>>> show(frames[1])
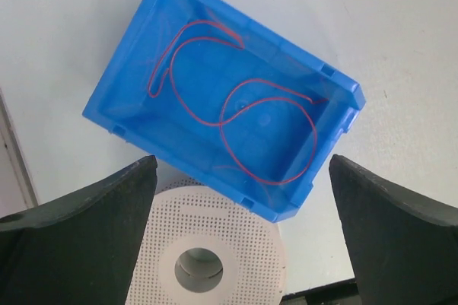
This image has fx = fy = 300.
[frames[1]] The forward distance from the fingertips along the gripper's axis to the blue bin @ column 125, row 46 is 0.142 m.
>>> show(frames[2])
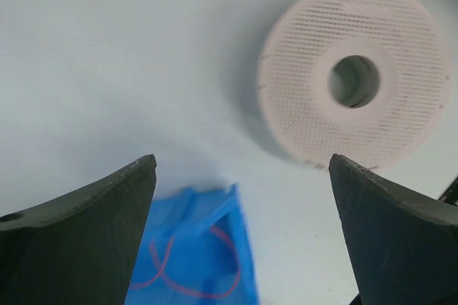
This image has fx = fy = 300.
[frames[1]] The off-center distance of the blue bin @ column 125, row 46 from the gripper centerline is 0.105 m to the left.
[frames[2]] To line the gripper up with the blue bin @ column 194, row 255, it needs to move 0.069 m to the left.
